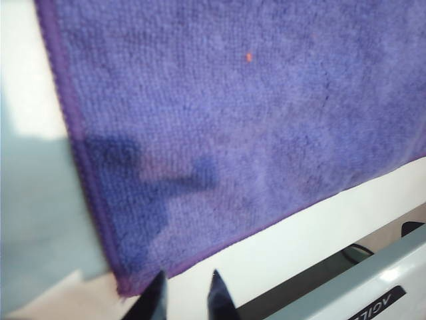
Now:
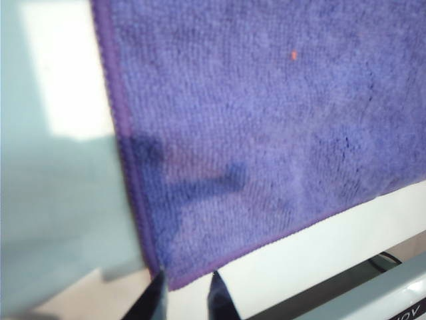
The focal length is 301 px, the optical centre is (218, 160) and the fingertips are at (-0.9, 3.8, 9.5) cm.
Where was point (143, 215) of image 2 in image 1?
[103, 220]
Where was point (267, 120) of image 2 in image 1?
[226, 120]
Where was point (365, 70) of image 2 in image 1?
[320, 70]
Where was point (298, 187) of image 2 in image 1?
[262, 185]
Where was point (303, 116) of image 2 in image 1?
[261, 116]
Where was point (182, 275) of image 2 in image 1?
[147, 279]
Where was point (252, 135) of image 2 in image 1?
[211, 136]
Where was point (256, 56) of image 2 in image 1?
[211, 58]
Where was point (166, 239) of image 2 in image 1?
[130, 243]
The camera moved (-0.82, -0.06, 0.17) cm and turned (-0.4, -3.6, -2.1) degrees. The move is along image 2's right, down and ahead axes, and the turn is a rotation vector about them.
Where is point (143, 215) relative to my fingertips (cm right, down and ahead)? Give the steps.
Match in image 1: (103, 220)
Lens distortion: small
Corrected for the turn = (103, 220) rotated by (0.4, 3.6, 2.1) degrees = (122, 213)
Parallax in x = 122 − 143 = -21 px
Pixels from centre = 122 − 218 = -96 px
Depth = (focal length × move right − pixels from centre × move ahead) ÷ parallax = (301 × (-0.82) − (-96) × 0.17) ÷ (-21) = (-246.82 − (-16.32)) ÷ (-21) = -230.5 ÷ (-21) = 11.0 cm
Right of the camera = (x − centre x) × depth ÷ focal length = (143 − 218) × 11.0 ÷ 301 = -2.7 cm
Down from the camera = (y − centre y) × depth ÷ focal length = (215 − 160) × 11.0 ÷ 301 = 2.0 cm
Offset = (right, down, depth) − fingertips = (-2.7, 2.0, 11.0) − (-0.9, 3.8, 9.5) = (-1.8, -1.8, 1.5) cm
Between the fingers? no
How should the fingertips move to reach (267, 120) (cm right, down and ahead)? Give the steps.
Match in image 1: (226, 120)
Lens distortion: small
Corrected for the turn = (226, 120) rotated by (0.4, 3.6, 2.1) degrees = (247, 118)
Parallax in x = 247 − 267 = -20 px
Pixels from centre = 247 − 218 = 29 px
Depth = (focal length × move right − pixels from centre × move ahead) ÷ parallax = (301 × (-0.82) − 29 × 0.17) ÷ (-20) = (-246.82 − 4.93) ÷ (-20) = -251.75 ÷ (-20) = 12.6 cm
Right of the camera = (x − centre x) × depth ÷ focal length = (267 − 218) × 12.6 ÷ 301 = 2.1 cm
Down from the camera = (y − centre y) × depth ÷ focal length = (120 − 160) × 12.6 ÷ 301 = -1.7 cm
Offset = (right, down, depth) − fingertips = (2.1, -1.7, 12.6) − (-0.9, 3.8, 9.5) = (3.0, -5.5, 3.1) cm
Between the fingers? no
